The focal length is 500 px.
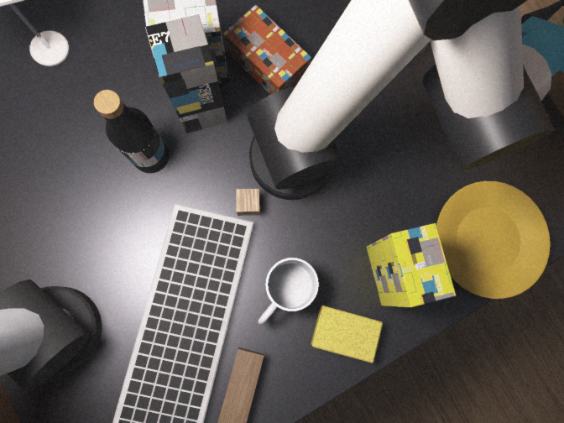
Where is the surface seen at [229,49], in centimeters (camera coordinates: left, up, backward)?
(8.8, 27.3, -85.3)

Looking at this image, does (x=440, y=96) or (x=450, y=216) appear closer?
(x=440, y=96)

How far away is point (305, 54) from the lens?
0.817 meters

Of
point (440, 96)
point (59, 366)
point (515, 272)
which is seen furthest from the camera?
point (515, 272)

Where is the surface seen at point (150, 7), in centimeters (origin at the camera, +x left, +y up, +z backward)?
(18.1, 28.2, -70.7)

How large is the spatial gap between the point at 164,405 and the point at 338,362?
27.2 cm

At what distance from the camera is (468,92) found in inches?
18.99

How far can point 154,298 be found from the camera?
787 millimetres

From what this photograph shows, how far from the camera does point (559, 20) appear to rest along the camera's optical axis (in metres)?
0.860

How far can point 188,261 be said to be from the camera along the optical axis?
31.54 inches

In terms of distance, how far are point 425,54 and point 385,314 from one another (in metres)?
0.466

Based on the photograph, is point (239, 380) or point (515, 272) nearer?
point (239, 380)

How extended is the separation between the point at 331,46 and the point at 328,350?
1.510 feet

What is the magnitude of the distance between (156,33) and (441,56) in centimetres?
36.9

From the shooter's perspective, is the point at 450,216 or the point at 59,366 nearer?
the point at 59,366

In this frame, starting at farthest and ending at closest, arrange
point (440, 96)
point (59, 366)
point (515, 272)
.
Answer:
point (515, 272), point (59, 366), point (440, 96)

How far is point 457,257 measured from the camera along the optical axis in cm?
82.0

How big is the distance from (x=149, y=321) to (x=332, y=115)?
0.432 metres

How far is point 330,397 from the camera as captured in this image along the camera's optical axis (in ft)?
2.575

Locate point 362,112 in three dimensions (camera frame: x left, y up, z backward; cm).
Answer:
(-14.0, 17.1, -86.7)

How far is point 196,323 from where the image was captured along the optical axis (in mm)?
785

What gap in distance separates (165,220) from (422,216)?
42.5cm

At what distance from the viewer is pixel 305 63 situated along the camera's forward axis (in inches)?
32.21
